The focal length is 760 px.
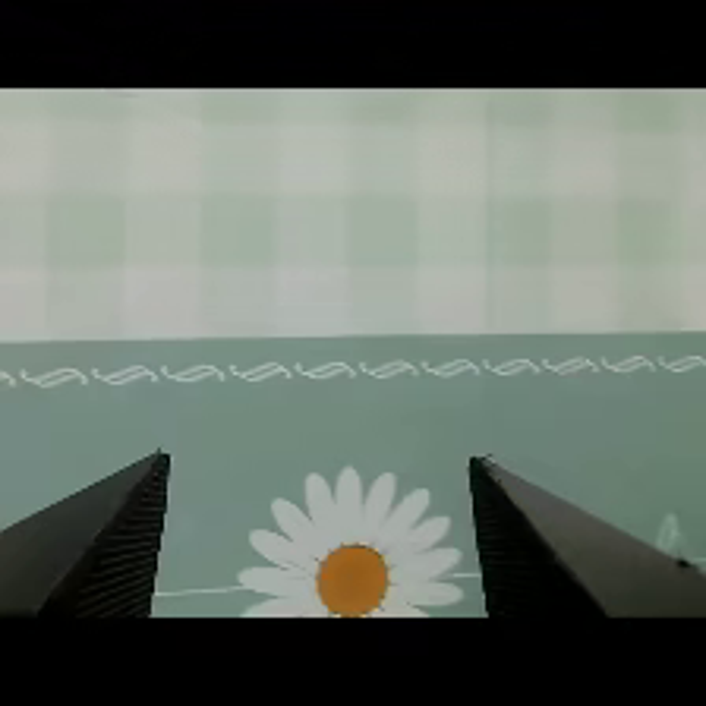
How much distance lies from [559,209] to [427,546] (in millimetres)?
203

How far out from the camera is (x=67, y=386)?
385mm

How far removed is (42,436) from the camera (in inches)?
14.99

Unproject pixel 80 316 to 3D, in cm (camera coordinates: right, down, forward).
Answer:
(-12.7, -2.5, 38.8)

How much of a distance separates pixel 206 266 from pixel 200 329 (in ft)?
0.11

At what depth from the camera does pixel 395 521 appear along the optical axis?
1.327 feet

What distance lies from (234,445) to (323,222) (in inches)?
5.06

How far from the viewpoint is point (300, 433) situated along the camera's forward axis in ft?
1.31

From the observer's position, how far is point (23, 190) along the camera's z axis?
0.39 metres

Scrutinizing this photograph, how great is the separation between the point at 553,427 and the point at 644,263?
0.11m

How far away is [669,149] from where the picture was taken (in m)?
0.44

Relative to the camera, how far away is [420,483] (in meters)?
0.41

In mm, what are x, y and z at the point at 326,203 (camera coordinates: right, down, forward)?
(-2, -88, 409)

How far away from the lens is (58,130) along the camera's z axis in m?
0.39

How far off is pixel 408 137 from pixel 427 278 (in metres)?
0.08

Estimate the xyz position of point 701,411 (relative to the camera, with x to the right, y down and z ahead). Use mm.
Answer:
(215, 27, 438)

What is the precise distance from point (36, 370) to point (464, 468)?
230mm

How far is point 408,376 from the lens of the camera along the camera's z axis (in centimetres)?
41.2
